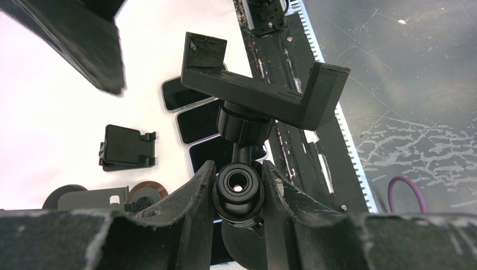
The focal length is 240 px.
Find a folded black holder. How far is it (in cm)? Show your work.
Position in the image: (126, 147)
Edge pixels: (101, 145), (154, 147)
Apparent size = √((154 - 101)² + (147 - 145)²) = 53 px
Physical size ≈ 10.1 cm
Depth = focal length × physical size / apparent size = 240 × 10.1 / 53 = 45.7 cm
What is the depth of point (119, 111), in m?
0.543
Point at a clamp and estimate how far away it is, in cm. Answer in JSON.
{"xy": [264, 93], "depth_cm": 9.5}
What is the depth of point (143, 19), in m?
0.601
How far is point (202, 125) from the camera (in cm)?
49.3
